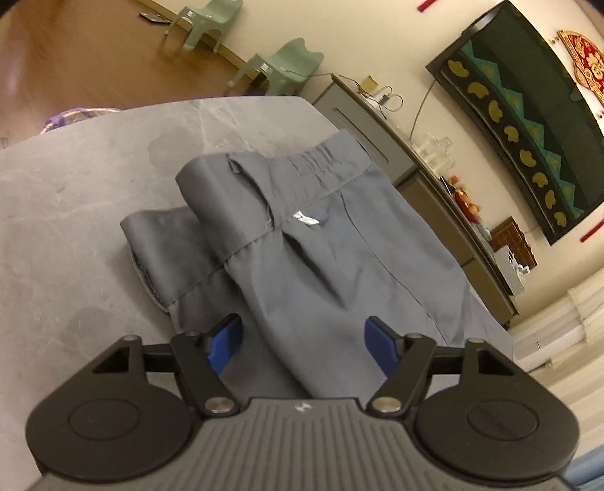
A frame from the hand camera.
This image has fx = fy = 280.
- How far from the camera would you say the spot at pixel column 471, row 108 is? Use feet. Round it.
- About 4 feet.
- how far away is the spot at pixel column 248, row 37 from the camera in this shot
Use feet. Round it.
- About 5 feet.
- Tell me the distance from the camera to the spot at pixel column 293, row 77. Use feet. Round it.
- About 5 feet.
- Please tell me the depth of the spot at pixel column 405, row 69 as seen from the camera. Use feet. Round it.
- About 5 feet.
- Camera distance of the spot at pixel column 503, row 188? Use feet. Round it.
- About 5 feet.
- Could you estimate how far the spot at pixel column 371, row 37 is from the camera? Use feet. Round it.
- About 4 feet.
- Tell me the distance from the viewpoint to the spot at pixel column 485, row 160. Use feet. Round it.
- About 5 feet.
